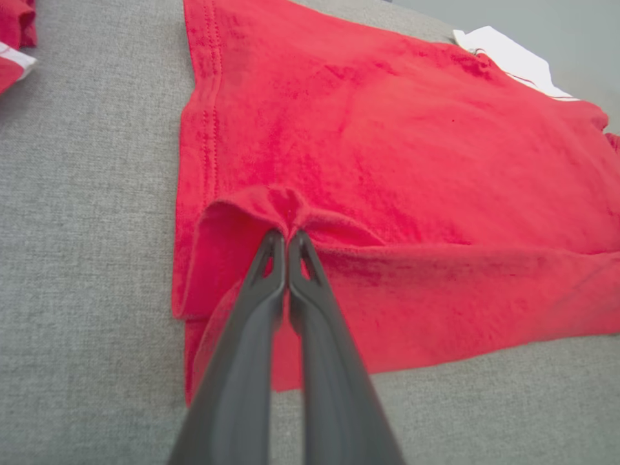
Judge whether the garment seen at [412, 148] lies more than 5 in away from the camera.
Yes.
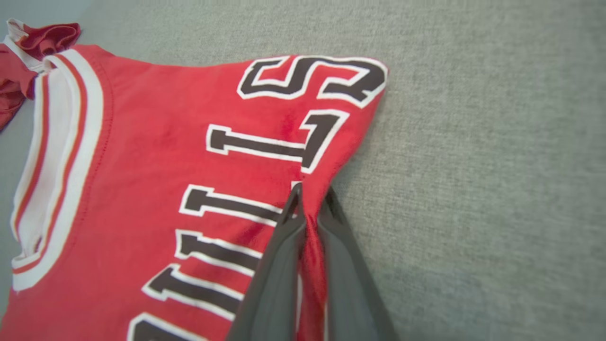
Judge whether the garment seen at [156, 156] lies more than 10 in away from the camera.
No.
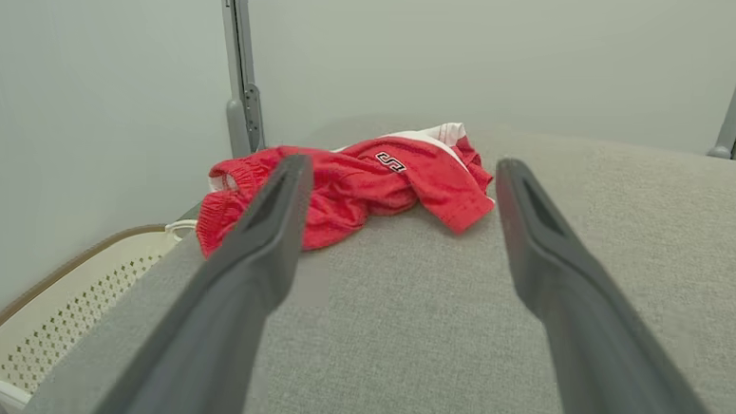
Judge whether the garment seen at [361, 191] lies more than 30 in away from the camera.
No.
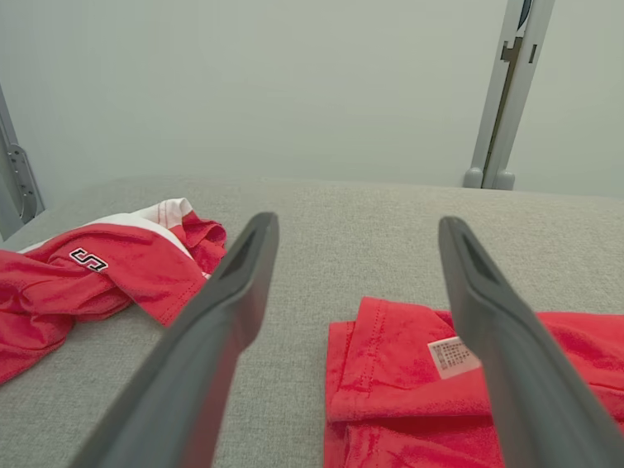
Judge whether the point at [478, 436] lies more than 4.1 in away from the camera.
Yes.
